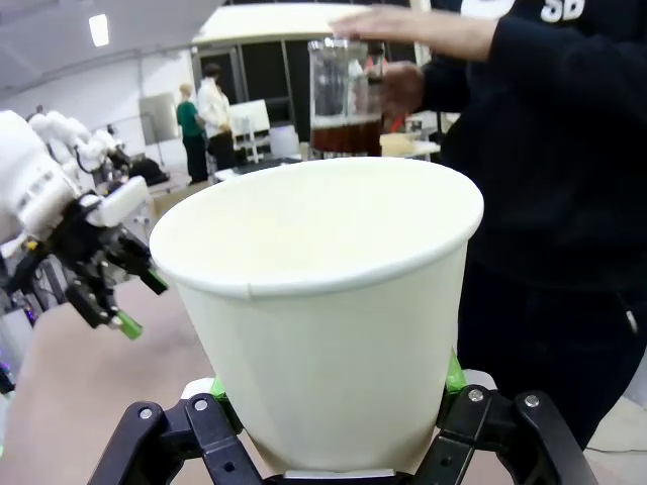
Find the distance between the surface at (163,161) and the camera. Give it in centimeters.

584.7 centimeters

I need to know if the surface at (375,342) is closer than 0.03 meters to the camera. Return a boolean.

False

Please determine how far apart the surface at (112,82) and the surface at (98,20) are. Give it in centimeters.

186.4 centimeters

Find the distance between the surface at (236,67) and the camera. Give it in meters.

6.047 meters

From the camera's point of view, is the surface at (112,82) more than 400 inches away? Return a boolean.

False

